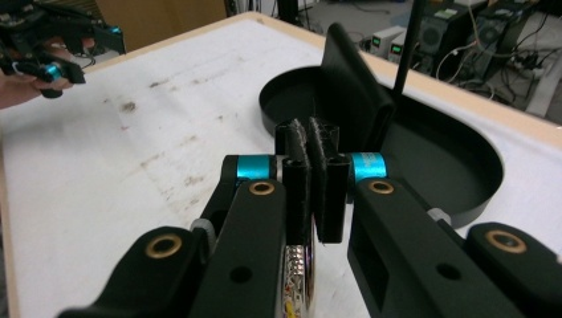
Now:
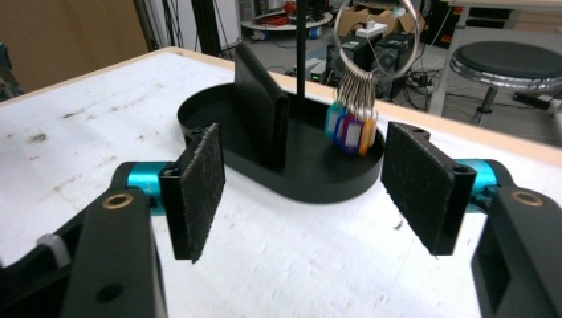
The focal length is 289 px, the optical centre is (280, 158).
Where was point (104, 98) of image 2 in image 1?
[186, 69]
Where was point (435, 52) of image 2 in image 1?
[555, 25]
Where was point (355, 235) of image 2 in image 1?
hidden
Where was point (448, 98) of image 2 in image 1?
[560, 86]
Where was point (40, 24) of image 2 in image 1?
out of view
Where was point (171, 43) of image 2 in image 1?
[249, 4]
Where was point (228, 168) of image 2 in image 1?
hidden
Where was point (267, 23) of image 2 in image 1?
out of view
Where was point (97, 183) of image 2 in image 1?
[178, 164]
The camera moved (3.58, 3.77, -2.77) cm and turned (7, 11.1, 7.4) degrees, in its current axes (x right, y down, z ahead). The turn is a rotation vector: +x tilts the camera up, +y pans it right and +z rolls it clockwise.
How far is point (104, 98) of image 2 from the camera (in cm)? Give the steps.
In image 1: (186, 69)
Lens distortion: small
Without the rotation = (186, 69) rotated by (-7, -11.1, -7.4) degrees = (113, 117)
Shift in y = 117 − 98 = 19 px
Pixels from centre = 117 − 158 = -41 px
Depth = (focal length × move down − pixels from centre × move ahead) ÷ shift = (289 × 3.77 − (-41) × (-2.77)) ÷ 19 = (1089.53 − 113.57) ÷ 19 = 975.96 ÷ 19 = 51.4 cm
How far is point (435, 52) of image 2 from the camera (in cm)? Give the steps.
In image 1: (555, 25)
Lens distortion: small
Without the rotation = (555, 25) rotated by (-7, -11.1, -7.4) degrees = (441, 56)
Shift in x = 441 − 435 = 6 px, too small to triangulate
Depth ≈ 241.9 cm
